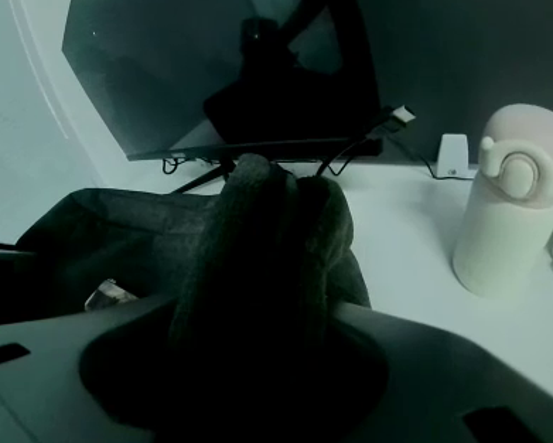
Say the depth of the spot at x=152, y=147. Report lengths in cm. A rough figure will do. Approximately 37 centimetres
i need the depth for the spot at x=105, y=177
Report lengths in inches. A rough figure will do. Approximately 24 inches
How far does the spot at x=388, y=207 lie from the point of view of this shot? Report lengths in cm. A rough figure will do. Approximately 26 centimetres
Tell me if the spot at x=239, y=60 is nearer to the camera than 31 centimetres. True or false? True
